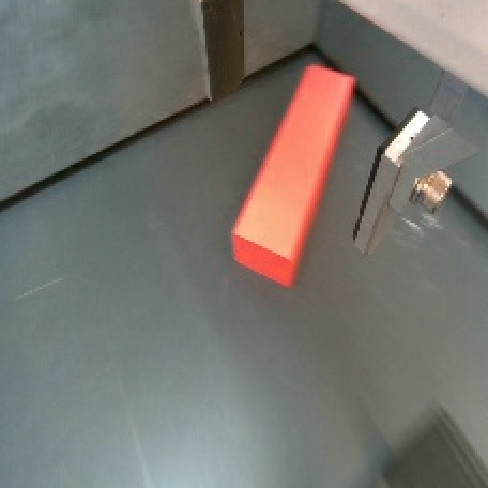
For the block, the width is 1.7 inches.
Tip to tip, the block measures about 5.9 inches.
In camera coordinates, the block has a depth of 8.4 inches.
